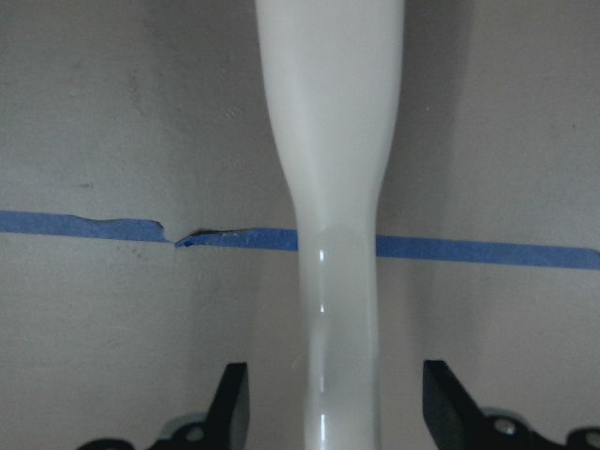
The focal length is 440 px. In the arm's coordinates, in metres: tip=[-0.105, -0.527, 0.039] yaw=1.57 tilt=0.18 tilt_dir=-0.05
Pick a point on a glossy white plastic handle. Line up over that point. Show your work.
Glossy white plastic handle: pixel (330, 52)
Going straight down, the gripper lands at: (328, 323)
Offset right in the picture ≈ -0.002 m
Offset up in the picture ≈ 0.112 m
Picture right, in the arm's axes = (cos(yaw), sin(yaw)) = (cos(1.57), sin(1.57)) = (0.001, 1.000)
Picture up, in the arm's axes = (-sin(yaw), cos(yaw)) = (-1.000, 0.001)
Move = offset right × picture right + offset up × picture up = -0.002 × (0.001, 1.000) + 0.112 × (-1.000, 0.001) = (-0.112, -0.002) m
New position = tip + move = (-0.105, -0.527) + (-0.112, -0.002) = (-0.217, -0.529) m
Length of the move = √((-0.112)² + (-0.002)²) = 0.112 m
Lined up before moving (within 0.02 m)? 0.112 ≥ 0.02, so no
